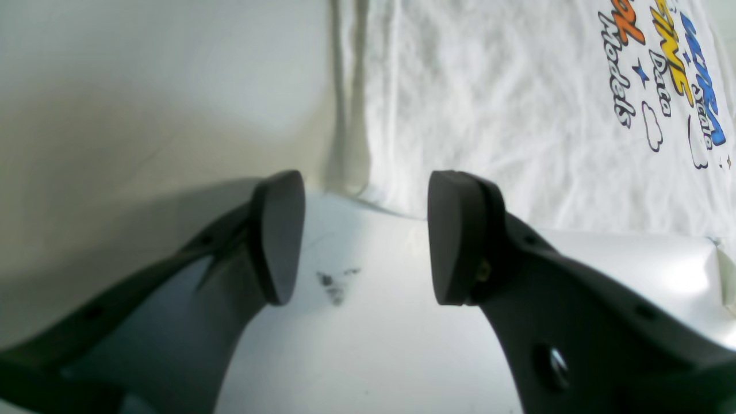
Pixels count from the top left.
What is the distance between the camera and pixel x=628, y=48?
0.265 meters.
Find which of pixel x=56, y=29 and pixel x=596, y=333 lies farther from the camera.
Pixel x=56, y=29.
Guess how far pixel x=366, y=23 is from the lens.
0.143 meters.
